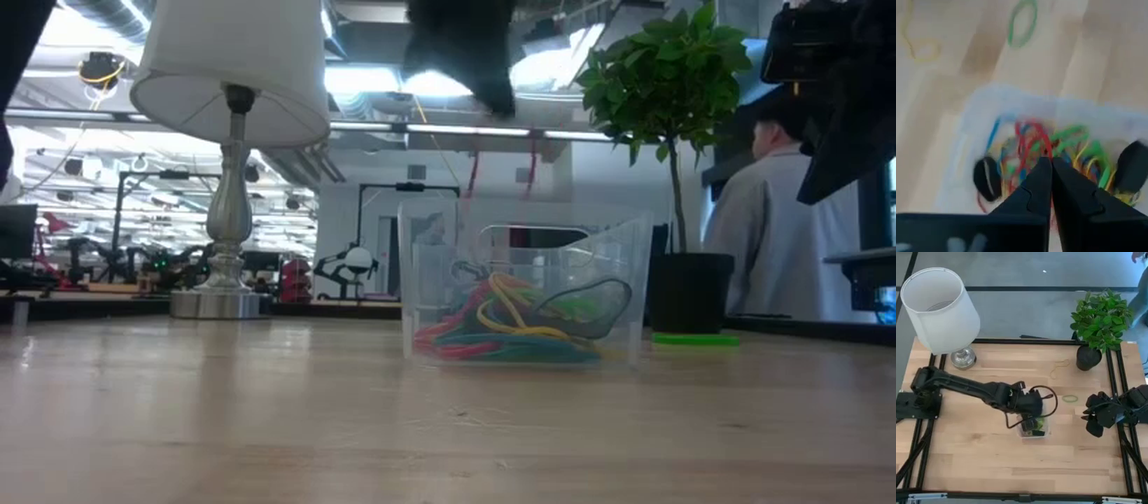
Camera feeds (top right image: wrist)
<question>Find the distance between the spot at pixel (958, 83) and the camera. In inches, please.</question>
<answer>12 in</answer>
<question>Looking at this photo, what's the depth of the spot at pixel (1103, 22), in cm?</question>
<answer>30 cm</answer>
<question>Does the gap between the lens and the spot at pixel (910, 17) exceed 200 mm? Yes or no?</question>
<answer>yes</answer>
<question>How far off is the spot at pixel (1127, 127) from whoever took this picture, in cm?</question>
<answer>27 cm</answer>
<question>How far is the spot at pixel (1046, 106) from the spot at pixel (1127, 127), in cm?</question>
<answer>10 cm</answer>
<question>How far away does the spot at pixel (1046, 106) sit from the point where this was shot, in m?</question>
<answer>0.29 m</answer>
